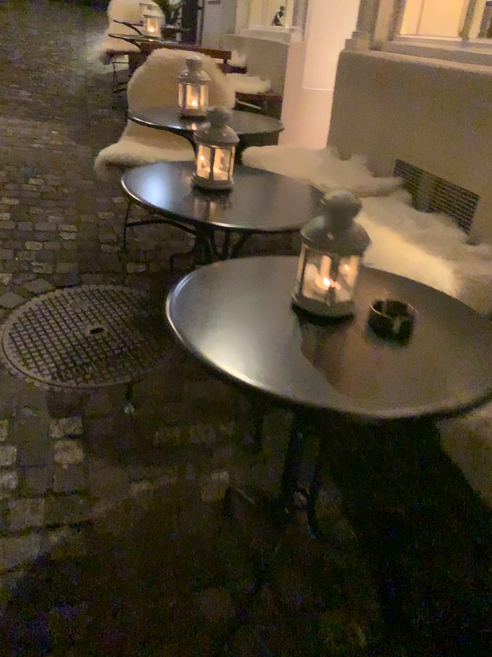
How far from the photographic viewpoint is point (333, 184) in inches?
86.2

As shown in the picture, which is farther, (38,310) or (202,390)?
(38,310)

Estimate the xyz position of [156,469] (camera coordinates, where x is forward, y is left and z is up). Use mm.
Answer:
(1598, 260, -435)

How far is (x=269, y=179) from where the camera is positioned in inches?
65.0

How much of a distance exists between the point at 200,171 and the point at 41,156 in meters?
2.67

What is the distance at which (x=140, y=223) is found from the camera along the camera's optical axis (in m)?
3.00

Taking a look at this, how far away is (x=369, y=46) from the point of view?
7.93ft

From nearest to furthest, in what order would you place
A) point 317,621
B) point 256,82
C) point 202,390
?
1. point 317,621
2. point 202,390
3. point 256,82

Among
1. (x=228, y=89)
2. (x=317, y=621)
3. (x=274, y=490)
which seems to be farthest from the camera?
(x=228, y=89)

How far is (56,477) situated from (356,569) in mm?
853

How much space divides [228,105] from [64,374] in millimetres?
1523

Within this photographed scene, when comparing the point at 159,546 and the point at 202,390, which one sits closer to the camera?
the point at 159,546

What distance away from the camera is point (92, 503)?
1.49 m

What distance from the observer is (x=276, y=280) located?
1.07 metres

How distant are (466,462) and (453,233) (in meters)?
0.86

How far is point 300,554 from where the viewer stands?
1.35 m

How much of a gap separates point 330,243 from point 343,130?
6.27 ft

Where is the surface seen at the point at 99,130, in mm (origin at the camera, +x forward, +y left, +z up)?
(4508, 1201, 1574)

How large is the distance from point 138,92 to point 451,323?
2194 mm

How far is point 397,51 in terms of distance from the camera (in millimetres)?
2236

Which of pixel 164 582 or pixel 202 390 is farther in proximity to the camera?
pixel 202 390

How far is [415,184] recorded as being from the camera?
201 cm

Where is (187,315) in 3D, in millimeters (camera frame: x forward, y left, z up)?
(905, 96, 9)
